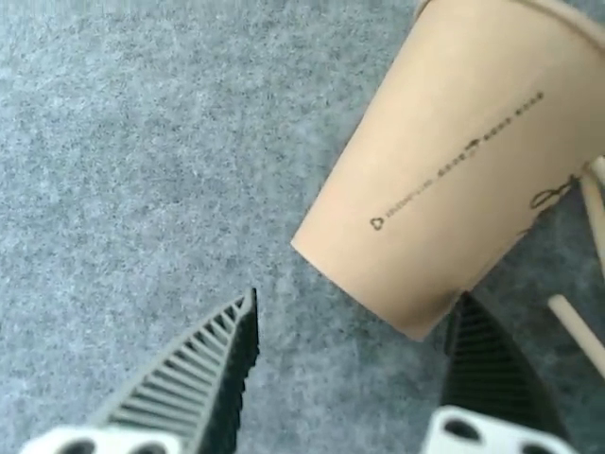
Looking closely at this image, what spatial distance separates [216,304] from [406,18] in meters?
0.148

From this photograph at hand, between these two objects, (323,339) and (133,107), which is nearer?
(323,339)

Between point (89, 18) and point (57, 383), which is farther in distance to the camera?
point (89, 18)

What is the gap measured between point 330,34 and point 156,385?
6.58 inches

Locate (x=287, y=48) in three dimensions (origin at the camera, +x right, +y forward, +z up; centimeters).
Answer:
(-0.6, 19.9, 8.4)

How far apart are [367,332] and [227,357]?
0.248ft

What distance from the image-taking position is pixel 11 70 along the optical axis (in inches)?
9.43

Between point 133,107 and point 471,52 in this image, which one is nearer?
point 471,52

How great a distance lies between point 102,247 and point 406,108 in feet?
0.495

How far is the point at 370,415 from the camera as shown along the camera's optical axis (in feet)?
0.501

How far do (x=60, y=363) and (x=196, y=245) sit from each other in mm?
79

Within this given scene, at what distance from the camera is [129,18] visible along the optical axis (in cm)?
22.8

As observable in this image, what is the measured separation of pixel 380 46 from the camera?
0.614ft

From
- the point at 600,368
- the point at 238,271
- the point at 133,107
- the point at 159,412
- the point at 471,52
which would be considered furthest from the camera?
the point at 133,107

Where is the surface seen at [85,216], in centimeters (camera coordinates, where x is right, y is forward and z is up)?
(-10.3, 20.4, 0.6)

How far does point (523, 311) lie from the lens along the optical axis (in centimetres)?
14.9

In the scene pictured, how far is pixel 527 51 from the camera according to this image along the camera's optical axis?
4.08 inches

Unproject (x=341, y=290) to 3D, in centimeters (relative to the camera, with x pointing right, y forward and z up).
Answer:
(1.6, 16.6, -2.4)

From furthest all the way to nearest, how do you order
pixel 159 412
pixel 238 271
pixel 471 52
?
pixel 238 271 > pixel 471 52 > pixel 159 412

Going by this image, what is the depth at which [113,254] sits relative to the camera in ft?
0.641

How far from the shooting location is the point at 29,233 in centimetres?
20.9

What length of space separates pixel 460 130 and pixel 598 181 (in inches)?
2.89

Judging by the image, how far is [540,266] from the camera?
0.496 ft
